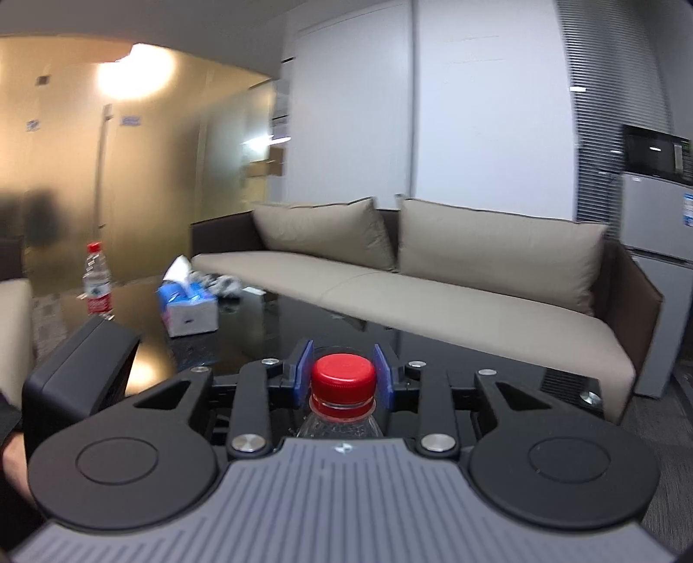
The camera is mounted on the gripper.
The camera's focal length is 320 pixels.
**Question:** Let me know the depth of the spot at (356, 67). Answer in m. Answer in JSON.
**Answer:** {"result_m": 1.87}

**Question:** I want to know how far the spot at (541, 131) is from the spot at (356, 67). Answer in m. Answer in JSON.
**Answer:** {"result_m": 1.27}

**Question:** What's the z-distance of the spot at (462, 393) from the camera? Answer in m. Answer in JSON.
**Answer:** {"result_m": 0.09}

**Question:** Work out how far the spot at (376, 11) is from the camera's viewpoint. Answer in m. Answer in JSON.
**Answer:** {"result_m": 1.69}

